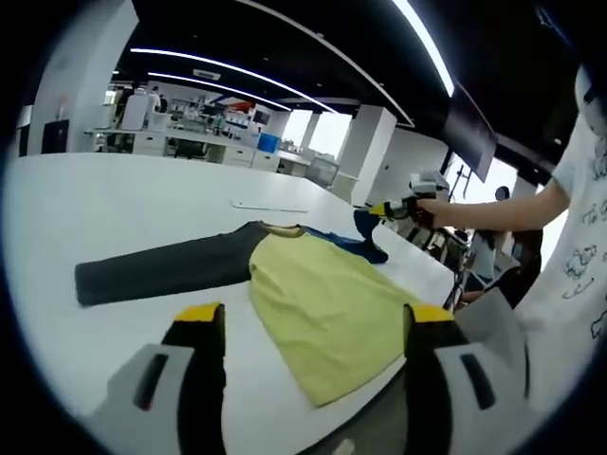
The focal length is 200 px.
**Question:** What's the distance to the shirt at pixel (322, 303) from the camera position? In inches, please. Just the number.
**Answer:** 12.7

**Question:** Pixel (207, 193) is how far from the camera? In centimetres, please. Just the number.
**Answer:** 59.4

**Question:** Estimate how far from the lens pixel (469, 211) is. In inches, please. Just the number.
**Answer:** 13.9

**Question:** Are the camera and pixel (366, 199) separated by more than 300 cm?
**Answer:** Yes

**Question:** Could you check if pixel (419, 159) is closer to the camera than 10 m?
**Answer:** Yes

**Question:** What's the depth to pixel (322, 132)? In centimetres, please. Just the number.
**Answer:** 591.2

